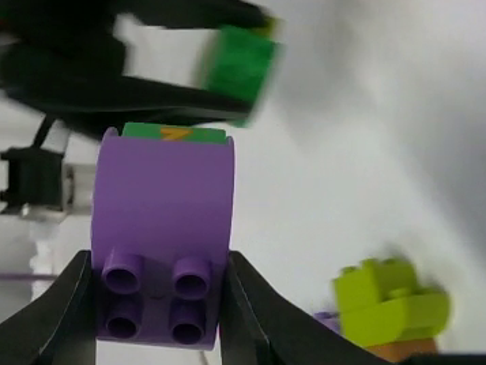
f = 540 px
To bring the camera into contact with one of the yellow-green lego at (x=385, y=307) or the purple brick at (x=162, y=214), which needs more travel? the yellow-green lego
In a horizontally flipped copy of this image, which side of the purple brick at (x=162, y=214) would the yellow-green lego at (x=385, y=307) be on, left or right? left
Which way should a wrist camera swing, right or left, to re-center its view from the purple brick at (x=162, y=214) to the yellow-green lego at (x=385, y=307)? right
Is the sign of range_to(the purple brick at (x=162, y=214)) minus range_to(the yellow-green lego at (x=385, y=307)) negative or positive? negative
